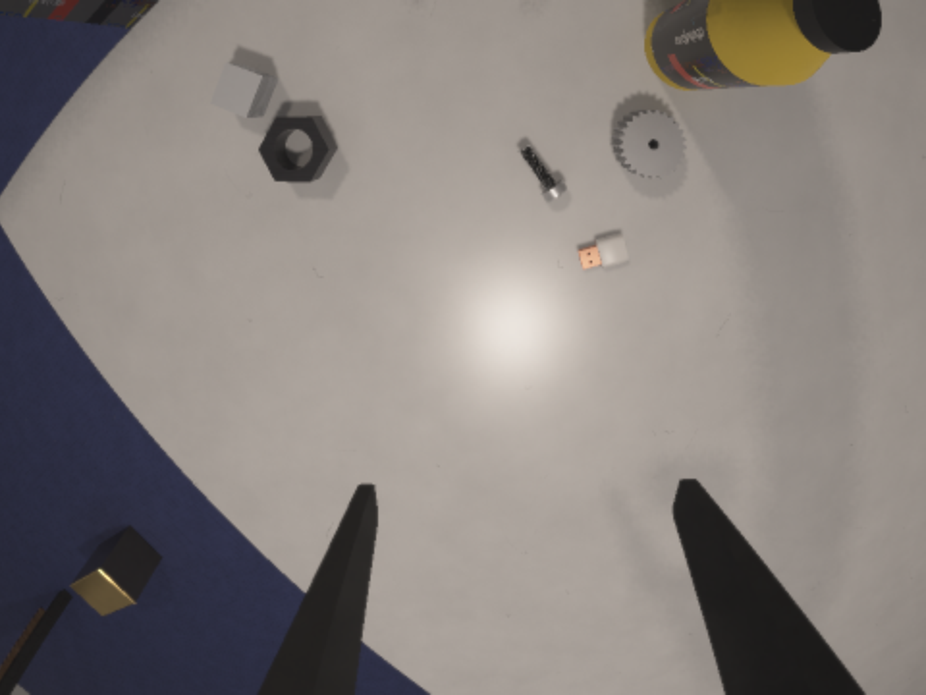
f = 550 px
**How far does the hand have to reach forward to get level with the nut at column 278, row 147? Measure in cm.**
25.0

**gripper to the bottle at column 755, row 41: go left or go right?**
right

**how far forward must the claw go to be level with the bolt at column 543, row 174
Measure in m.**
0.247

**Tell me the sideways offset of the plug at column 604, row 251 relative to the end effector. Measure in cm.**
7.0 to the right

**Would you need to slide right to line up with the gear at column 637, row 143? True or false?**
true

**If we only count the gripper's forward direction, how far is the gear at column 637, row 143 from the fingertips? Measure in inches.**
9.2

